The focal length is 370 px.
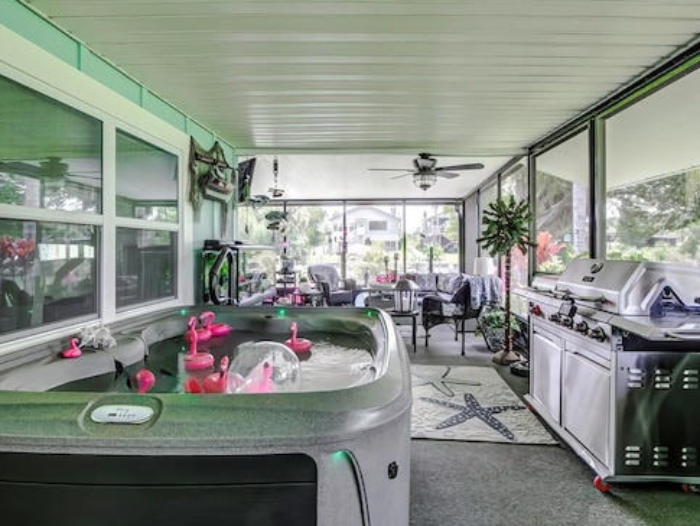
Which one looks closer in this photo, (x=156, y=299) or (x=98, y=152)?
(x=98, y=152)

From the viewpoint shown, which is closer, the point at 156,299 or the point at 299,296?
the point at 156,299

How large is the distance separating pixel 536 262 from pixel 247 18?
4.19m

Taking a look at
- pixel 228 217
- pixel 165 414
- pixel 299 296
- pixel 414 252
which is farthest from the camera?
pixel 414 252

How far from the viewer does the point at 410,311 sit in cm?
572

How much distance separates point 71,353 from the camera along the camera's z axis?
210cm

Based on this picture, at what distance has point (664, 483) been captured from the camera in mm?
2192

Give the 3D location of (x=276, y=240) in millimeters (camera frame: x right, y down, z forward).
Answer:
(-1568, -506, 8177)

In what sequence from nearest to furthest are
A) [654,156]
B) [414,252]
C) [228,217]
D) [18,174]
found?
[18,174] → [654,156] → [228,217] → [414,252]

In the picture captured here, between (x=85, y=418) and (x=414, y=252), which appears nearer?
(x=85, y=418)

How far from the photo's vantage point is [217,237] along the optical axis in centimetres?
444

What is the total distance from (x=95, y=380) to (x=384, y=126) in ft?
10.3

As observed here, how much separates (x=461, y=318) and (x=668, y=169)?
3.04 meters

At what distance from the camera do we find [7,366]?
73.6 inches

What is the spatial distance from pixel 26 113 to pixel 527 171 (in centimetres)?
489

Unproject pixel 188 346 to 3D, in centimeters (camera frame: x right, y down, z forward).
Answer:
(-122, 62, 295)

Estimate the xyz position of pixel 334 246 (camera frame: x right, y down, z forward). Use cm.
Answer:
(-38, -44, 950)

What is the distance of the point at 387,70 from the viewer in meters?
2.54

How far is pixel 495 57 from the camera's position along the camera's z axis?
232 centimetres

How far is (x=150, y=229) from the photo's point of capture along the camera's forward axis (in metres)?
3.23

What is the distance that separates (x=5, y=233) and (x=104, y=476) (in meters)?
1.53

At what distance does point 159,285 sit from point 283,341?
1.28m

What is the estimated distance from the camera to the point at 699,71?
2.27m
